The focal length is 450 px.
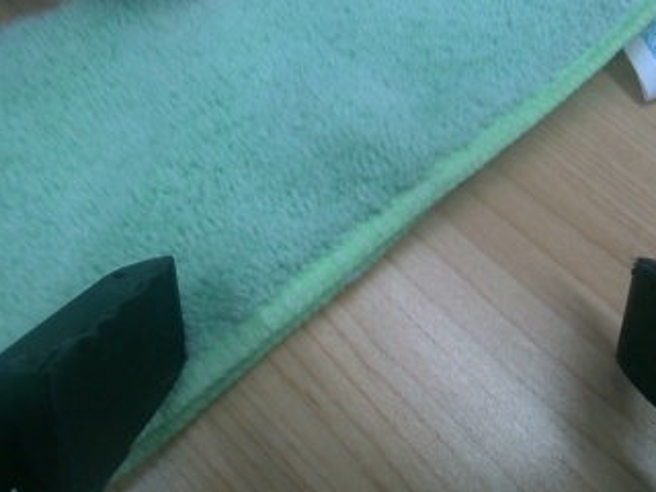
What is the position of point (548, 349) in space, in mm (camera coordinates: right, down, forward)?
(49, 23, 95)

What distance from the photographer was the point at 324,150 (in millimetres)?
112

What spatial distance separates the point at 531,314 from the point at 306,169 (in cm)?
6.3

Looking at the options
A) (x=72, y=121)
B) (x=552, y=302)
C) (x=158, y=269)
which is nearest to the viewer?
(x=158, y=269)

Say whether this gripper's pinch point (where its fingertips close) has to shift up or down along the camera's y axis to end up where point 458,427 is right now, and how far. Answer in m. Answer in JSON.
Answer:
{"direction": "down", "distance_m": 0.031}

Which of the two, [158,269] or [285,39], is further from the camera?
[285,39]

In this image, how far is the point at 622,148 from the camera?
0.116 meters

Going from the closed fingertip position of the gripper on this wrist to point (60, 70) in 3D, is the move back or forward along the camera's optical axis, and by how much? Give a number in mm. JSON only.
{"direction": "forward", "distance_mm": 21}

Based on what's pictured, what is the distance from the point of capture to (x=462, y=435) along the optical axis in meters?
0.090

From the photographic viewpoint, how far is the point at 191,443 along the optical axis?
94 mm

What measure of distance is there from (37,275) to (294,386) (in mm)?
64

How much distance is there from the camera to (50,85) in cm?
13.0

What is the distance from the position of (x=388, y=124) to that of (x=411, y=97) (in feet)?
0.037

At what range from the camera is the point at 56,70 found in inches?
5.23

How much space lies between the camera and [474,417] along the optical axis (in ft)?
0.298

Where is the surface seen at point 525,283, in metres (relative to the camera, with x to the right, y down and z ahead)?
(0.047, 0.009, 0.102)

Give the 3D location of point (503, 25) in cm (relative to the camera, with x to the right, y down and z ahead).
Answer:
(5.1, -6.4, 12.5)

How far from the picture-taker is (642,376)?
0.253 ft

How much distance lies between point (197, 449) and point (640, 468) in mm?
89

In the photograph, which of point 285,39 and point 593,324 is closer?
point 593,324

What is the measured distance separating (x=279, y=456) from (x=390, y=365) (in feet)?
0.096

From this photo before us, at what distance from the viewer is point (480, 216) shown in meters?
0.111

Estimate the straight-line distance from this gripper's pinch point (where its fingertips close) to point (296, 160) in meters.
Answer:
0.037

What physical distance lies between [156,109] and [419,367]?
0.315 feet

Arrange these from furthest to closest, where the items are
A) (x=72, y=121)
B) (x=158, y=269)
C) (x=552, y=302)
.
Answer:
1. (x=72, y=121)
2. (x=552, y=302)
3. (x=158, y=269)

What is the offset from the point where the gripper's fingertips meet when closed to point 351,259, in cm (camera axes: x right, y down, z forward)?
(-1.2, -0.3, -1.2)
